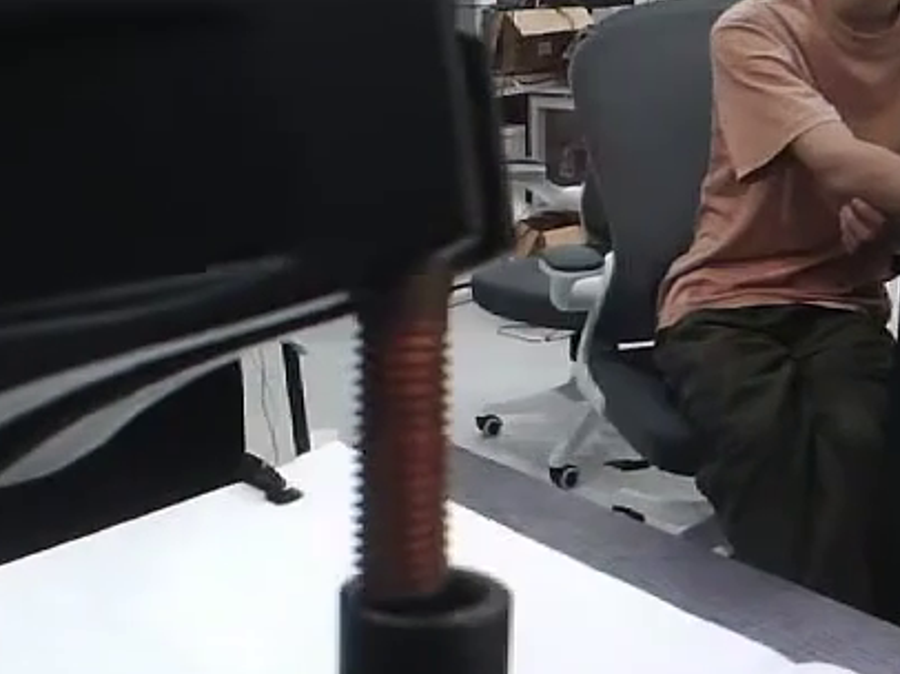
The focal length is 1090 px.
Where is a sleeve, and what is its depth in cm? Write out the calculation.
Pixel: (770, 105)
Endpoints: (716, 109), (801, 61)
Size in pixels = √((801 - 716)² + (109 - 61)²) = 98 px
Actual size ≈ 13.1 cm
Distance from the camera = focal length · actual size / size in pixels = 1090 · 13.1 / 98 = 145.7 cm
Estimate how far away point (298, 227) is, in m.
0.092
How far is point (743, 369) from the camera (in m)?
1.519
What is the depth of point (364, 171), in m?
0.091
